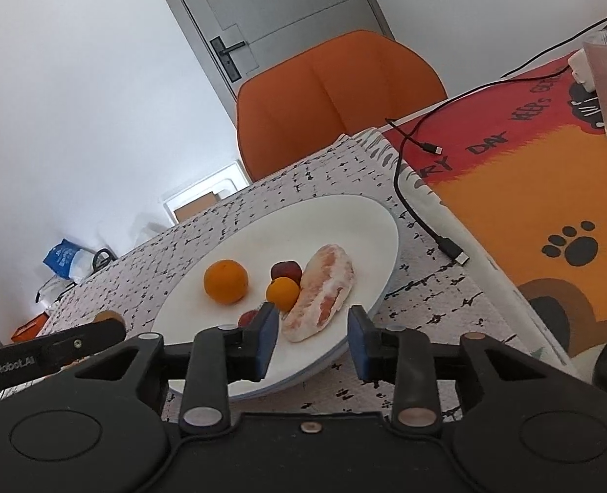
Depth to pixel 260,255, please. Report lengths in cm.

It's 33.2 cm away.

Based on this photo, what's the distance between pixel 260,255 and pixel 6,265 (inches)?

Looks like 100.6 in.

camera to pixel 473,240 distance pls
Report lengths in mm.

It's about 230 mm away.

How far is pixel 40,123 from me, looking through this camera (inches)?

About 60.6 in.

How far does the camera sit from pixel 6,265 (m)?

It's roughly 1.901 m from the lens.

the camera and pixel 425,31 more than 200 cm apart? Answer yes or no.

No.

